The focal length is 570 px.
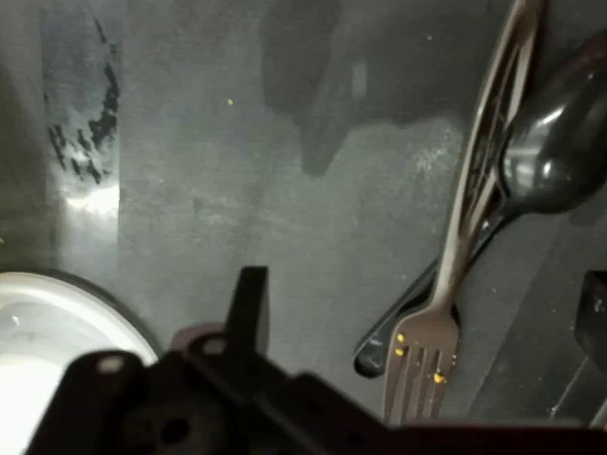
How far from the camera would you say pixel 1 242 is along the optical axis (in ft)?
0.845

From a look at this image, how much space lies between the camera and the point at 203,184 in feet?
0.712

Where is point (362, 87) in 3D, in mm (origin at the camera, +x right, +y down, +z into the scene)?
(19, -46, 185)

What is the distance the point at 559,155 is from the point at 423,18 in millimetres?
60

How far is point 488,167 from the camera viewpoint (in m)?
0.186

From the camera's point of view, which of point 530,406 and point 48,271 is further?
point 48,271

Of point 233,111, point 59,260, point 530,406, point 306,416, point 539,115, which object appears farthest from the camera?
point 59,260

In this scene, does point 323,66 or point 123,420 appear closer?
point 123,420

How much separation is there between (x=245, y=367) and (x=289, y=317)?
13.2cm

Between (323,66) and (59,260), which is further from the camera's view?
(59,260)

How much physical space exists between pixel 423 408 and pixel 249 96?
149mm

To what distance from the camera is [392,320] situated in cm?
22.5

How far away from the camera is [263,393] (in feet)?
0.302

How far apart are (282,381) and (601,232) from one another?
141 mm

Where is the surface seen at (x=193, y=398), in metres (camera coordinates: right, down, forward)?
(-0.021, 0.033, 0.111)

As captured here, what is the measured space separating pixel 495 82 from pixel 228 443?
129 millimetres

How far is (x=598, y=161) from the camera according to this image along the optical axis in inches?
6.82

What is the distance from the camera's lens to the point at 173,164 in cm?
21.6

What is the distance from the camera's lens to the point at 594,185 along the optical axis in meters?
0.178

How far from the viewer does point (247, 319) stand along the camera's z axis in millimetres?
126

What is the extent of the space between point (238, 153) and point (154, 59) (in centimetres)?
4.3

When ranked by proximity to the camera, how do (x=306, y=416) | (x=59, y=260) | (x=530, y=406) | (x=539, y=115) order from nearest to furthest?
(x=306, y=416) < (x=539, y=115) < (x=530, y=406) < (x=59, y=260)

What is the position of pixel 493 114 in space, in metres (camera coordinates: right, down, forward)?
(0.060, -0.036, 0.178)
